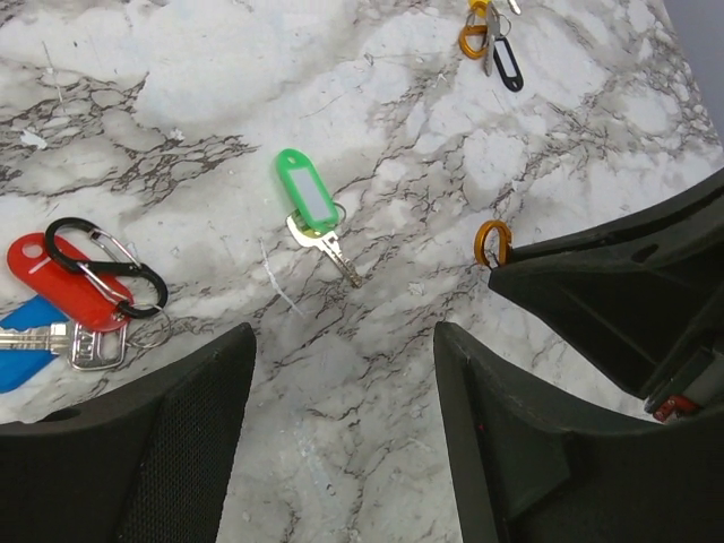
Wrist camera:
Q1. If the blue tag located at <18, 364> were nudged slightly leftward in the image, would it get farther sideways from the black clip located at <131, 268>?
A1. yes

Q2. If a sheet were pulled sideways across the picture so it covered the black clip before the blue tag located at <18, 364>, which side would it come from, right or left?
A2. right

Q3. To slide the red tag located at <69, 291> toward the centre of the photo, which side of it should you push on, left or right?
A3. left

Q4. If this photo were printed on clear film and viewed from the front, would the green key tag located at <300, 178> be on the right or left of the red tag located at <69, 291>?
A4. right

